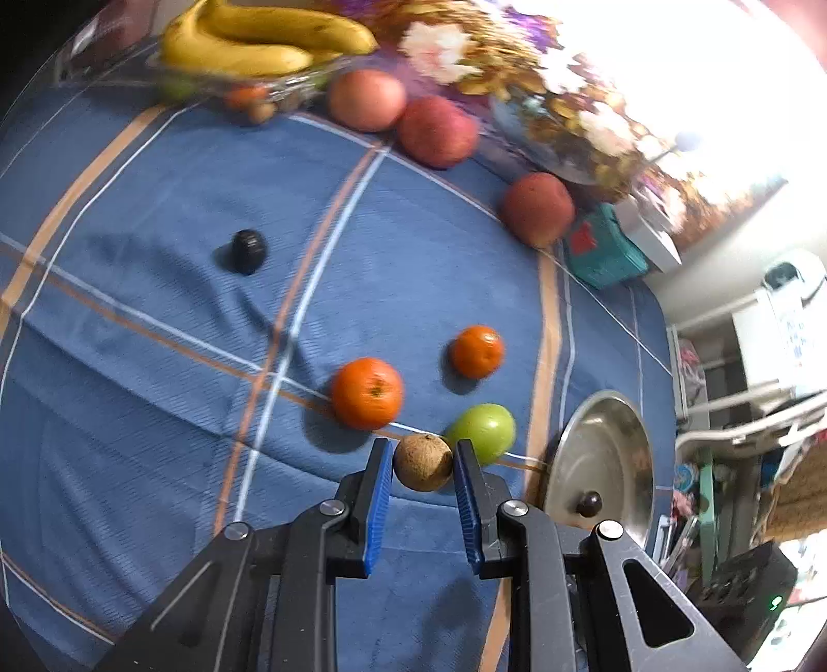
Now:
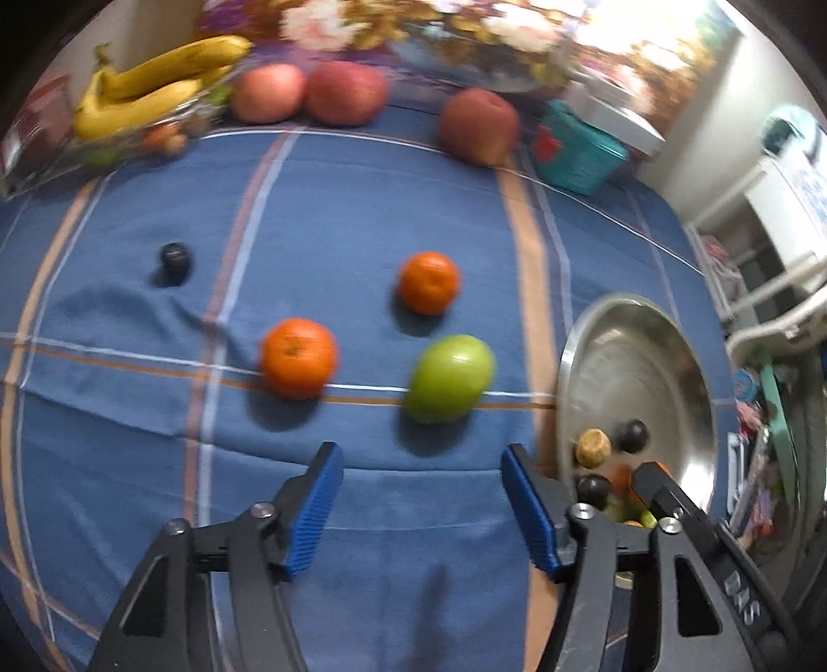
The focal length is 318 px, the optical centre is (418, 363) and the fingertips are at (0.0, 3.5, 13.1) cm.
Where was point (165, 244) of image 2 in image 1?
[242, 227]
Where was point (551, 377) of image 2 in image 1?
[543, 446]
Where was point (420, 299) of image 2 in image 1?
[472, 366]
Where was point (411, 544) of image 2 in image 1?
[418, 563]
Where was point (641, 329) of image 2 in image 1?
[616, 420]
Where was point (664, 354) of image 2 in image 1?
[626, 443]
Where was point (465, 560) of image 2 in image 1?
[454, 581]
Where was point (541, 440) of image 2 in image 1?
[526, 495]
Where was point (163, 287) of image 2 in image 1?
[228, 271]
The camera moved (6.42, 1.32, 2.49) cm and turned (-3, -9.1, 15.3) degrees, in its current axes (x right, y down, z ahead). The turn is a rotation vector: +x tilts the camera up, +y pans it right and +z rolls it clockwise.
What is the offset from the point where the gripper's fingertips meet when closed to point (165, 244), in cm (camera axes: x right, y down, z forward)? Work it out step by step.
Same point in image 1: (242, 227)
Lens distortion: too large to triangulate
Estimated depth ≈ 15.8 cm
Right of the camera ≈ -17.7 cm
Down from the camera ≈ -8.3 cm
Offset = (right, down, depth) − fingertips = (-17.7, -8.3, 15.8) − (0.0, 3.5, 13.1) = (-17.7, -11.8, 2.7) cm
Would closing now pinch that exact spot? no
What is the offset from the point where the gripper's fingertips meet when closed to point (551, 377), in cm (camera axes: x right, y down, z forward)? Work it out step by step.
Same point in image 1: (543, 446)
Lens distortion: too large to triangulate
Estimated depth ≈ 20.5 cm
Right of the camera ≈ 9.2 cm
Down from the camera ≈ 0.9 cm
Offset = (right, down, depth) − fingertips = (9.2, 0.9, 20.5) − (0.0, 3.5, 13.1) = (9.2, -2.6, 7.4) cm
Would closing now pinch that exact spot? no
